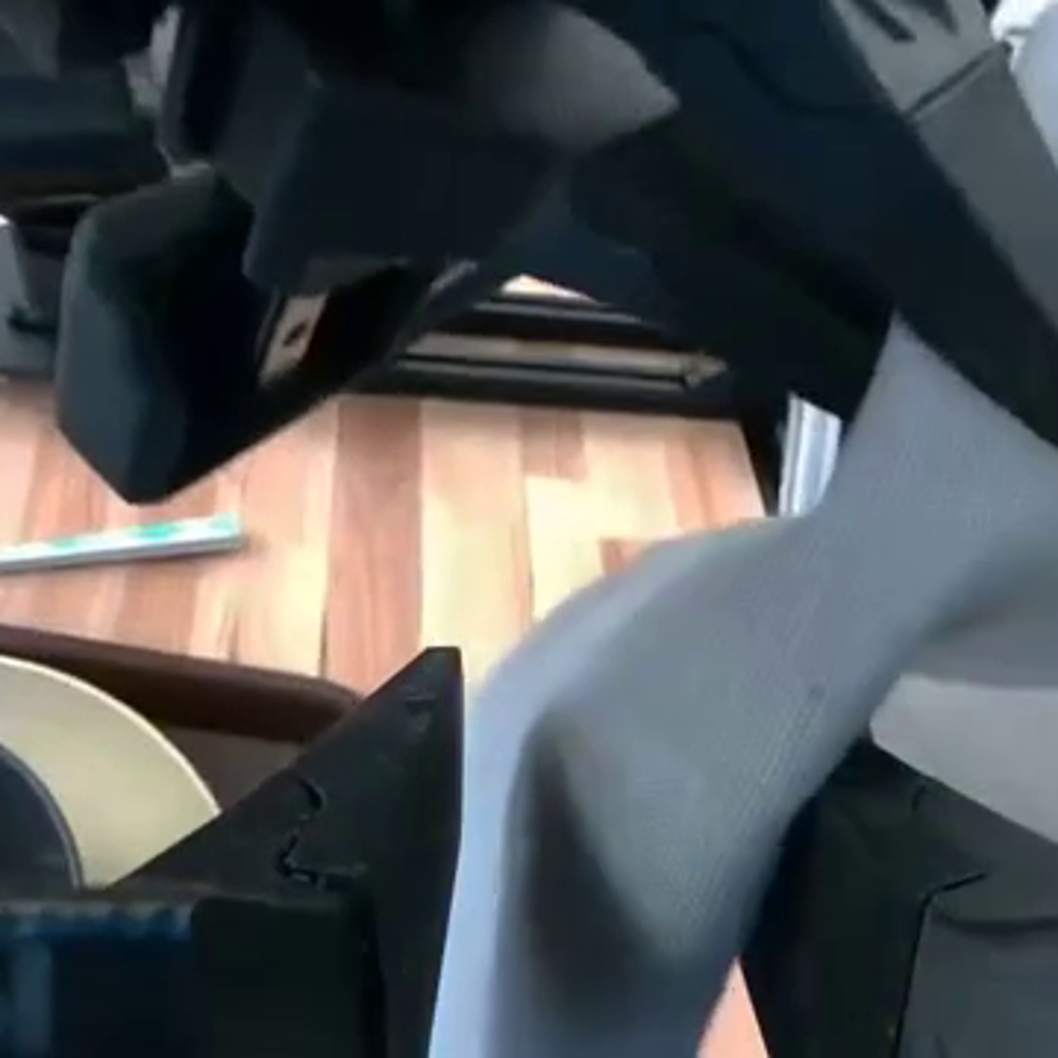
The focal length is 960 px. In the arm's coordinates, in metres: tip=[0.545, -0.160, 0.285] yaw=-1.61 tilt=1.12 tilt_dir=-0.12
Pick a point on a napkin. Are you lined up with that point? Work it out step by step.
Napkin: at (659, 768)
Where the gripper would land if lowered straight down: (591, 703)
Error right in the picture ~ 0.002 m
Error up in the picture ~ -0.017 m
Picture right, in the arm's axes = (cos(yaw), sin(yaw)) = (cos(-1.61), sin(-1.61)) = (-0.039, -0.999)
Picture up, in the arm's axes = (-sin(yaw), cos(yaw)) = (0.999, -0.039)
Move = error right * picture right + error up * picture up = 0.002 * (-0.039, -0.999) + (-0.017) * (0.999, -0.039) = (-0.017, -0.001) m
Goal = tip + move = (0.545, -0.160) + (-0.017, -0.001) = (0.528, -0.161) m
Length of the move = sqrt((-0.017)**2 + (-0.001)**2) = 0.017 m
Lined up (within 0.02 m)? 0.017 < 0.02, so yes
